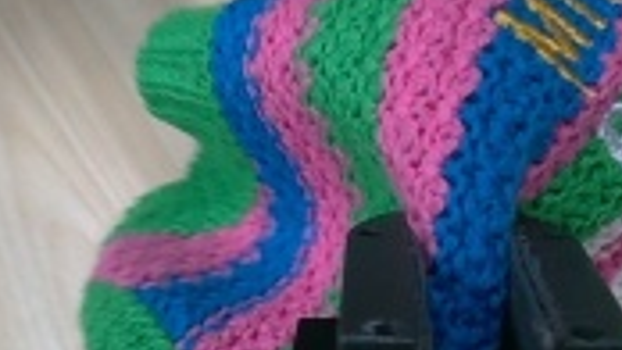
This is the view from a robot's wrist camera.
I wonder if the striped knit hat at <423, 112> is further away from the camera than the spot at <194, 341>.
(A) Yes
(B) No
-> B
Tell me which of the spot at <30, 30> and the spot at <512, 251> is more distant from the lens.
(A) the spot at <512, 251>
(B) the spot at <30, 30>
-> B
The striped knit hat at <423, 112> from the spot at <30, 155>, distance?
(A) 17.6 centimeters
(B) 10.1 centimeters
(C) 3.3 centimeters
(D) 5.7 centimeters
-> A
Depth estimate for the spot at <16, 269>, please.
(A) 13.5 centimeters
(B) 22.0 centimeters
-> B
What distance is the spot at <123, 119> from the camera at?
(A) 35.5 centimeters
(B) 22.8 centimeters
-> B
